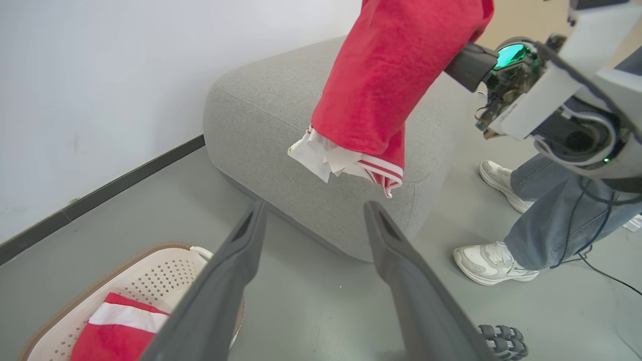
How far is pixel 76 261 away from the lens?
1.806 feet

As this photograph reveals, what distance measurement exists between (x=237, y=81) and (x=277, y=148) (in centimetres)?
18.9

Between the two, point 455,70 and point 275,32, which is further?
point 275,32

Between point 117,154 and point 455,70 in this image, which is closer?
point 455,70

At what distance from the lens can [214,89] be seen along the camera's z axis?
557 mm

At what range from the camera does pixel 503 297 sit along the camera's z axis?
67.4cm

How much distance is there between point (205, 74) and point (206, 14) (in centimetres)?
16.8

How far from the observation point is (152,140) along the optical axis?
2.360 ft

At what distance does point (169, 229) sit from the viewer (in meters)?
0.646

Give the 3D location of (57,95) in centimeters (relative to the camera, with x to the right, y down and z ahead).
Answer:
(-53.5, -16.0, 47.5)

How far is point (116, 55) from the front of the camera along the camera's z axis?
0.534m

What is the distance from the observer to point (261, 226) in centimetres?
9.4

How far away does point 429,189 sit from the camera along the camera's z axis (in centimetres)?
46.0

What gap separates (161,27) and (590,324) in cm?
140.3

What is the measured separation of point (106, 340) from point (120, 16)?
0.620m

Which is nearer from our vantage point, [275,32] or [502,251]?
[502,251]

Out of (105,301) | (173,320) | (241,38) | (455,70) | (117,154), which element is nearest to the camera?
(173,320)

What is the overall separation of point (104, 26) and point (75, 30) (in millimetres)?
53

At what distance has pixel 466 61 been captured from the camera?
0.185 meters

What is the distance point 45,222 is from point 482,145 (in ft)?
5.450

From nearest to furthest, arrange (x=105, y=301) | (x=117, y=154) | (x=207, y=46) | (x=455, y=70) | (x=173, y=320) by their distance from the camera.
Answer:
(x=173, y=320)
(x=455, y=70)
(x=105, y=301)
(x=117, y=154)
(x=207, y=46)

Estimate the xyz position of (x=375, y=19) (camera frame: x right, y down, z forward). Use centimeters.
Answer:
(3.9, -11.0, 17.5)

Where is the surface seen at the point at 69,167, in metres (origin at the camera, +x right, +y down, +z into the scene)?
(-0.591, -0.014, 0.559)
